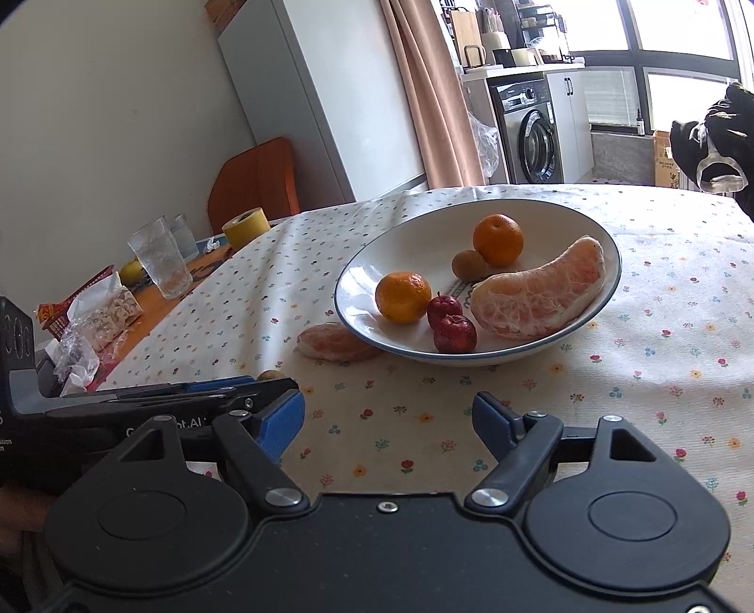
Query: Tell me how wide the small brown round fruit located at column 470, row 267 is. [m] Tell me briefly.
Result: Looks like 0.028 m.
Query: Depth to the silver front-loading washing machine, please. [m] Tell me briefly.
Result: Around 1.468 m.
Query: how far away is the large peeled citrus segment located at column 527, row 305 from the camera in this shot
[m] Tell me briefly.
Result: Roughly 0.196 m from the viewpoint.
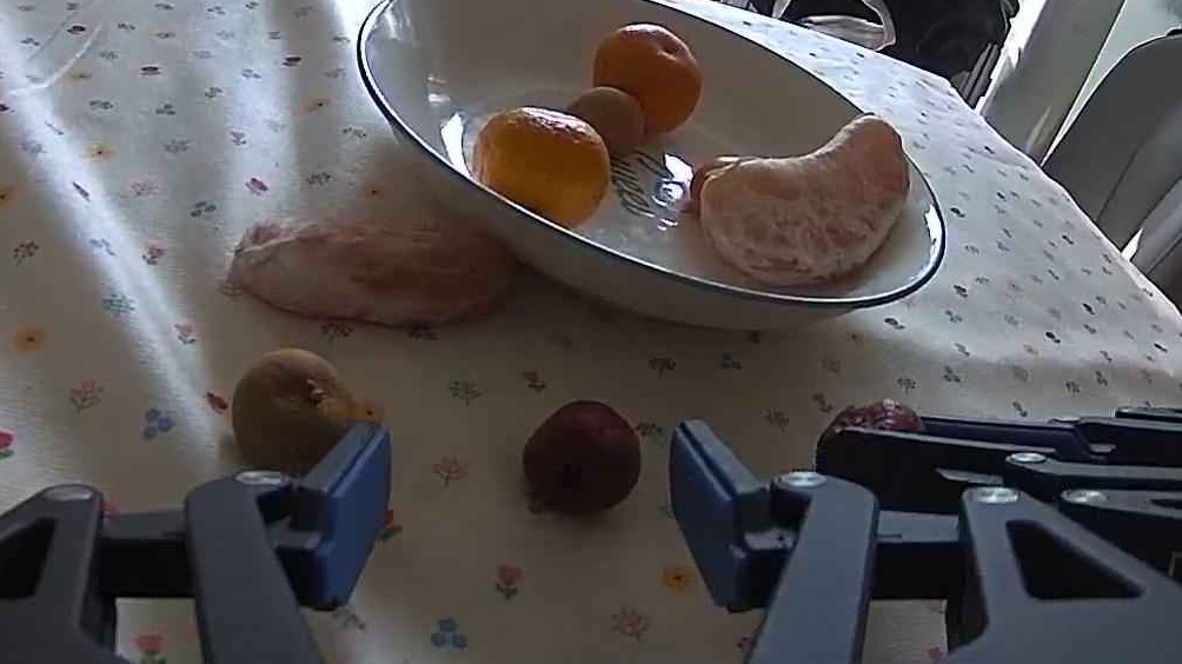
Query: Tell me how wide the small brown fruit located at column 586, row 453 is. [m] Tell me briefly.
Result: Looks like 0.026 m.
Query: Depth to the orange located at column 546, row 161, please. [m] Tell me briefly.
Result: Around 0.246 m.
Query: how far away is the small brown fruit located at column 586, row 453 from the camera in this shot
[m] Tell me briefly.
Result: Roughly 0.183 m from the viewpoint.
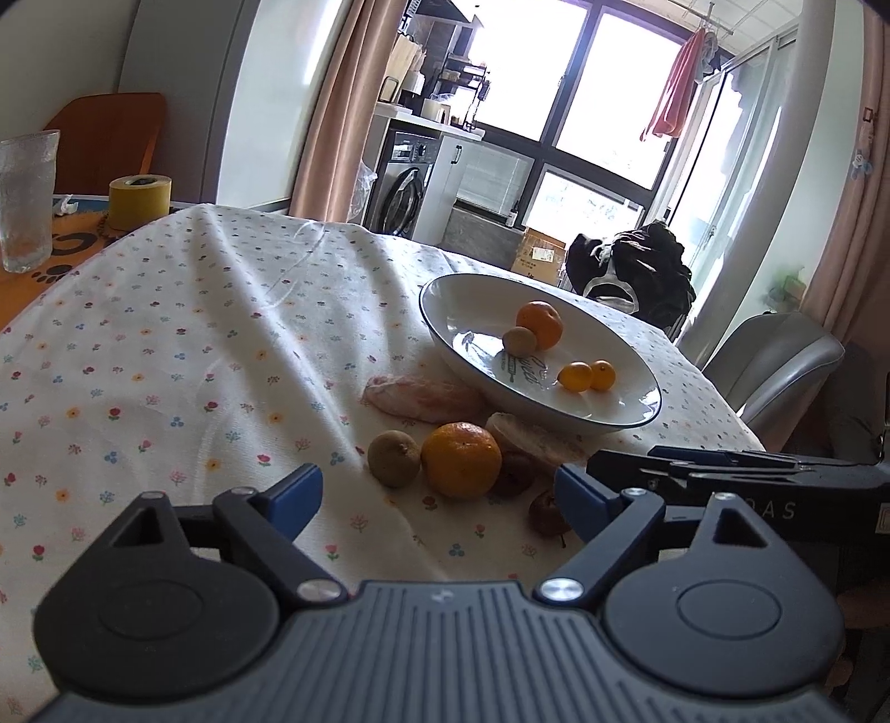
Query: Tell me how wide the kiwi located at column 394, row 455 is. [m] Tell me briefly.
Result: Looks like 0.025 m.
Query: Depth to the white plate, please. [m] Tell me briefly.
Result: Around 0.354 m.
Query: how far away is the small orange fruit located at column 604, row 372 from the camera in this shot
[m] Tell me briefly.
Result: Roughly 0.327 m from the viewpoint.
